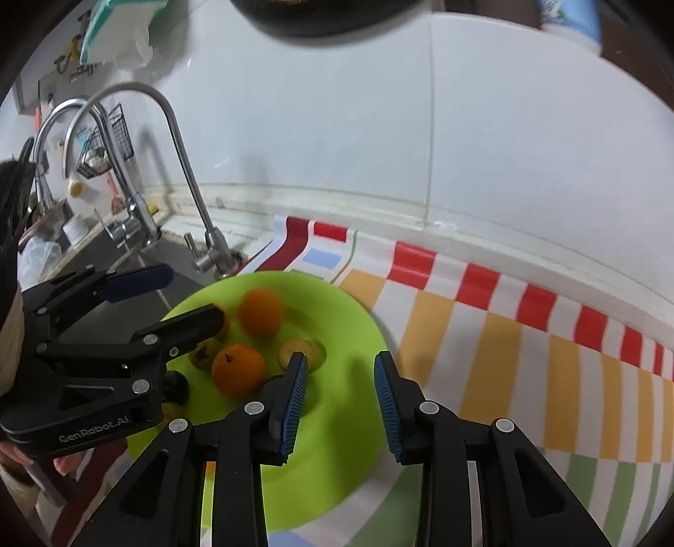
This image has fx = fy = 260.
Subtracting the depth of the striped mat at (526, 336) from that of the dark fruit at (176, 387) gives -28 millimetres.
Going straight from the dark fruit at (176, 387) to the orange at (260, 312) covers 90 millimetres.
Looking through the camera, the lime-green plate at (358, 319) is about 195 millimetres away.
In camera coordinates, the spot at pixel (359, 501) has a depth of 117 millimetres.
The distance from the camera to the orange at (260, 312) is 186 millimetres.
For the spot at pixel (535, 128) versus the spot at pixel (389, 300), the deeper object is the spot at pixel (389, 300).
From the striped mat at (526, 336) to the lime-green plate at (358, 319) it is 153 millimetres.
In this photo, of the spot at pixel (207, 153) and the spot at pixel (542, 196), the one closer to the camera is the spot at pixel (542, 196).
